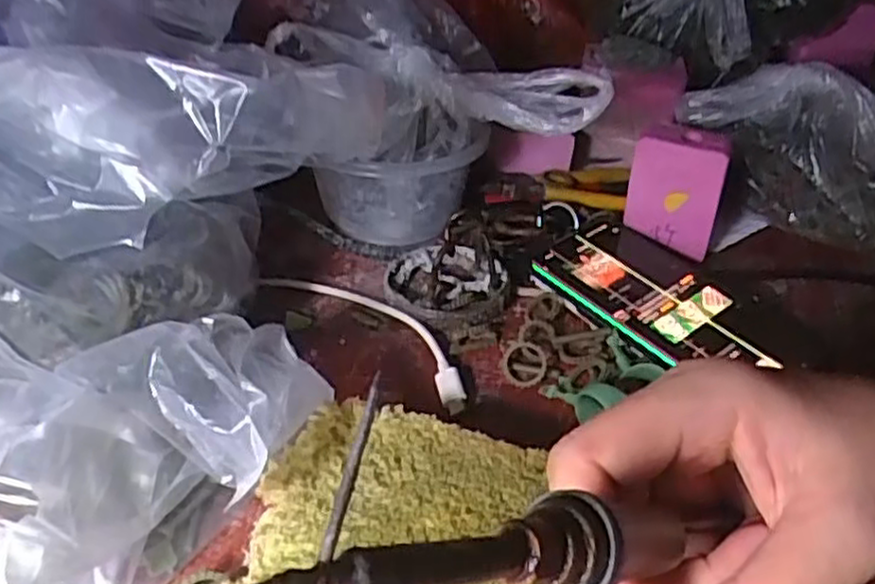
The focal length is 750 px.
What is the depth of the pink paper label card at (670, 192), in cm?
44.9
